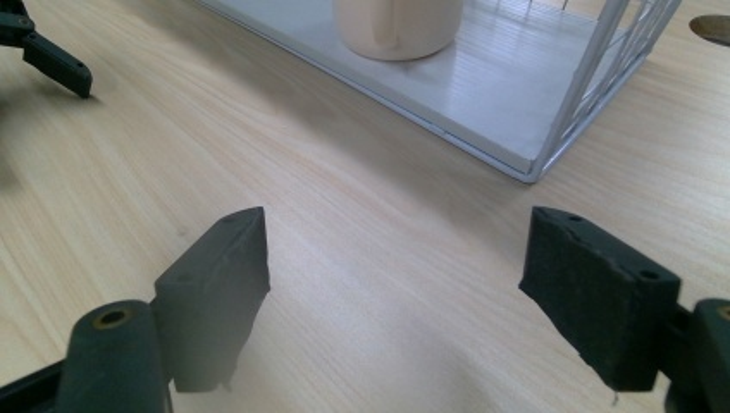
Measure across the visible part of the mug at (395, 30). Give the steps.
Real size ≈ 7.4 cm
Edge pixels: (340, 30), (457, 30)
Size in pixels = 457 - 340 = 117 px
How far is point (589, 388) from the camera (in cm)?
13.4
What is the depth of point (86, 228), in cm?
18.8
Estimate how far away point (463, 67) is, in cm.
23.2
